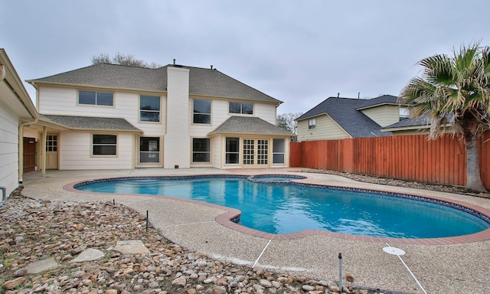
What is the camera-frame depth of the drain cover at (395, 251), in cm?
352.1
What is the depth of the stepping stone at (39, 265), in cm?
297.5
